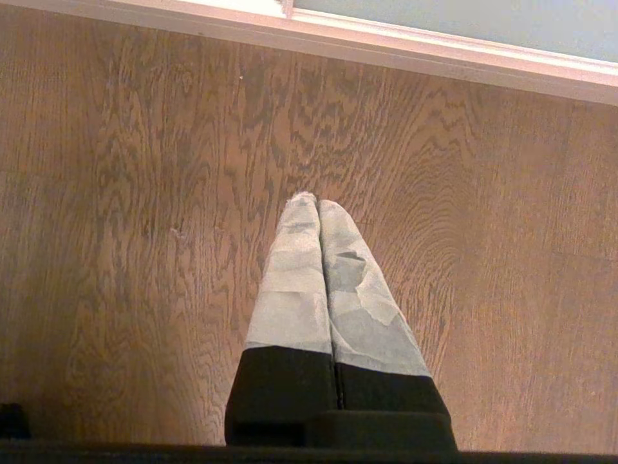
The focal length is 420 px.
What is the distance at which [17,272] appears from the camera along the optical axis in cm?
55.0

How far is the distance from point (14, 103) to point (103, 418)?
18.25 inches

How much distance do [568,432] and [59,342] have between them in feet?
2.582

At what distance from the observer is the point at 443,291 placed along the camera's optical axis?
63.6cm

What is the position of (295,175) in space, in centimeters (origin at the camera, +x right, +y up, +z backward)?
(-2.1, 8.0, -59.6)

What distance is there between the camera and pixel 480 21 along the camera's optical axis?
0.490 m

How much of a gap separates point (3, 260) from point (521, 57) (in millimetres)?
740

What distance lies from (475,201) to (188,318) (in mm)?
455

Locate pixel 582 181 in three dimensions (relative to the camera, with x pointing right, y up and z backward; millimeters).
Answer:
(413, 77, -657)

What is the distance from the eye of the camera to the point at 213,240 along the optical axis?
0.584 m

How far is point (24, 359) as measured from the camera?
0.553 meters

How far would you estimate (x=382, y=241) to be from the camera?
618 millimetres

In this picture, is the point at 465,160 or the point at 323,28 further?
the point at 465,160

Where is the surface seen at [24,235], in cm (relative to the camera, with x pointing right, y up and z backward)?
(-40.0, -0.5, -55.0)

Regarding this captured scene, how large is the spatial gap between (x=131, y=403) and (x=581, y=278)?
2.309 feet

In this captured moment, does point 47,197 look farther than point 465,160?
No

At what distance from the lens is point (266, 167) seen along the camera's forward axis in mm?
591

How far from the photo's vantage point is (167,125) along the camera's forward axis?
57.1 centimetres

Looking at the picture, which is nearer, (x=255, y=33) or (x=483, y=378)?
(x=255, y=33)

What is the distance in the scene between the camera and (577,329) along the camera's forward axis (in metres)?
0.671

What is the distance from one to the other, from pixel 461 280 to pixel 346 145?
266 millimetres
